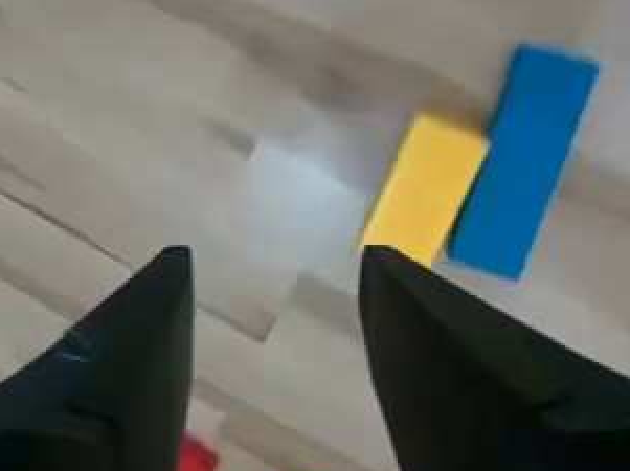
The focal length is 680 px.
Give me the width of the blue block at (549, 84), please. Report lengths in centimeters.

2.8 cm

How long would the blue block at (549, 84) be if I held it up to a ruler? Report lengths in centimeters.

8.8 cm

